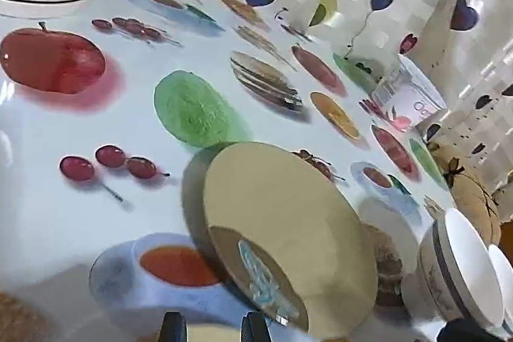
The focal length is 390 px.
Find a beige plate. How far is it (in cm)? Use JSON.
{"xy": [287, 235], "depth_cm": 25.6}
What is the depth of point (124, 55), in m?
0.285
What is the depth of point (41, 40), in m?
0.247
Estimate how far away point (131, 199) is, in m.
0.217
